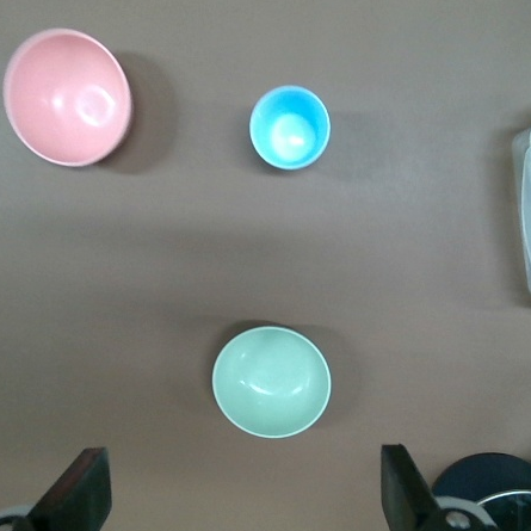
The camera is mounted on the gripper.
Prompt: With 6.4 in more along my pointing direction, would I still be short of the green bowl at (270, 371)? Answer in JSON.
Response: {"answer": true}

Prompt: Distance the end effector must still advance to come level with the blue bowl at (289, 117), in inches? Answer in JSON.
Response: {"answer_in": 14.3}

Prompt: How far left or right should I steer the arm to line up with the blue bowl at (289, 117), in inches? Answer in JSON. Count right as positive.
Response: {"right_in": 1.1}

